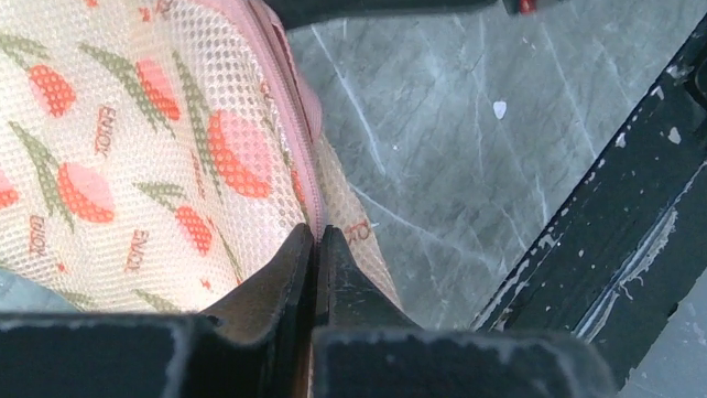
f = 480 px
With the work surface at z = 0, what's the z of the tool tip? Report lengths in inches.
Around 4.4 inches.

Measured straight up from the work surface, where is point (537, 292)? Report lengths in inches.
Around 0.0 inches.

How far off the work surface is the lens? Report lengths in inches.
Around 10.2 inches.

